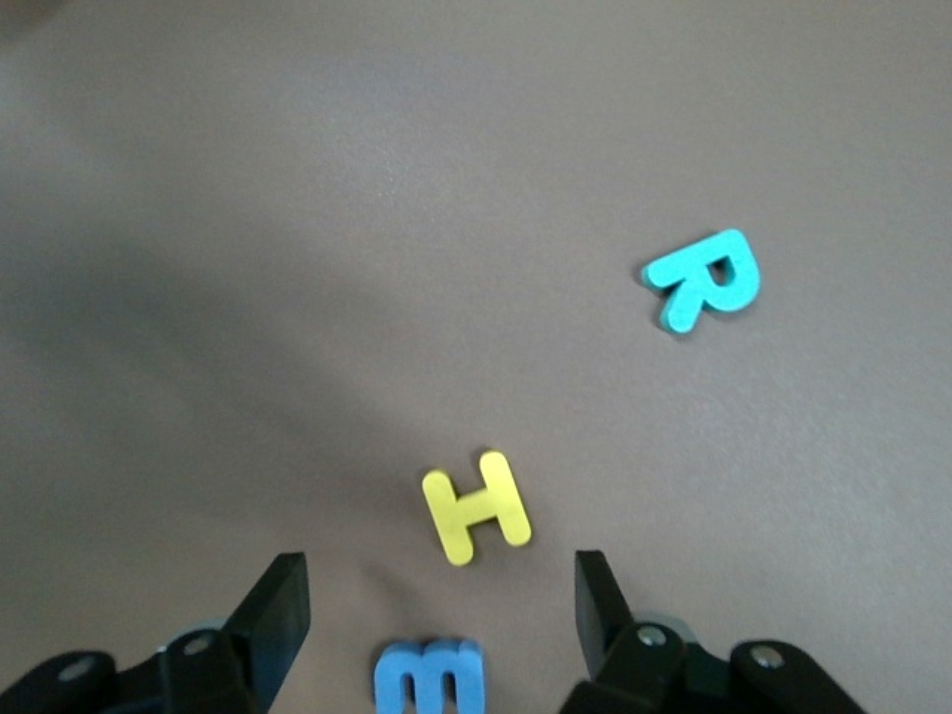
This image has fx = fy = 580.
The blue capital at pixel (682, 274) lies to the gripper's right.
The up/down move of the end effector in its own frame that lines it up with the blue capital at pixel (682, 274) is 3 inches up.
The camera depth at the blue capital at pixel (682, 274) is 7 inches.
